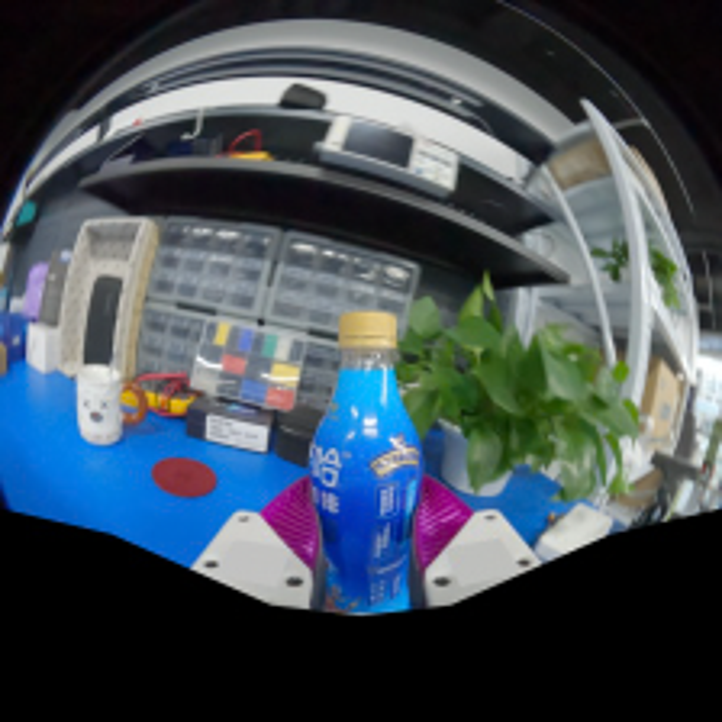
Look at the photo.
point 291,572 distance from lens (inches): 2.4
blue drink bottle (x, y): 365,468
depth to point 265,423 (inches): 13.1
